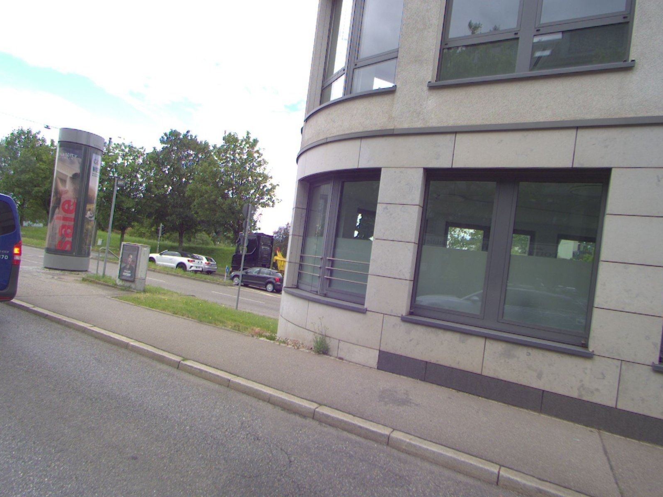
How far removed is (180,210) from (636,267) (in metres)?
39.7

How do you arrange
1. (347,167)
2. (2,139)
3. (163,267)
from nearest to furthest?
(347,167), (163,267), (2,139)

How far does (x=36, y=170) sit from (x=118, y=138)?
11.0 metres

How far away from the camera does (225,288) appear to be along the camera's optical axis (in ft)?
78.8

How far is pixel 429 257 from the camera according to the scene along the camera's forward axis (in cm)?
576

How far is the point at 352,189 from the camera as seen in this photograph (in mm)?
9039

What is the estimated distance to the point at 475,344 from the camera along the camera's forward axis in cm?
519

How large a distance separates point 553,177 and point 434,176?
1432 millimetres

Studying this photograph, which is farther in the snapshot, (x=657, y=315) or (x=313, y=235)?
(x=313, y=235)

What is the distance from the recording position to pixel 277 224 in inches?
1636

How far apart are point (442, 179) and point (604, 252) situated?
2074 millimetres

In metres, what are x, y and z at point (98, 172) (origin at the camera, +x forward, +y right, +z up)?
(14.71, -8.56, 2.71)

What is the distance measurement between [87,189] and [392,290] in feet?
42.8

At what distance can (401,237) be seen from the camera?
5742mm

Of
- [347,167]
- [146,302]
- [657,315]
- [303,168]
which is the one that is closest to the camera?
[657,315]

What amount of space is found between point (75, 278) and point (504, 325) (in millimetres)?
12267

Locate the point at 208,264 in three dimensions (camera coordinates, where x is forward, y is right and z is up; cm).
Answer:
(3188, -974, -124)

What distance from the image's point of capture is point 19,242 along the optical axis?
5.85 m

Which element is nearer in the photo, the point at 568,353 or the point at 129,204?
the point at 568,353

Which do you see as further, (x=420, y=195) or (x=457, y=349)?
(x=420, y=195)

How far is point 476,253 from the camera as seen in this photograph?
217 inches

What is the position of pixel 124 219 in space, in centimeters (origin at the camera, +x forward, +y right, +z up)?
(3751, -1945, 260)

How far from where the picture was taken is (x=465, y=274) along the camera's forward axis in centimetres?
556
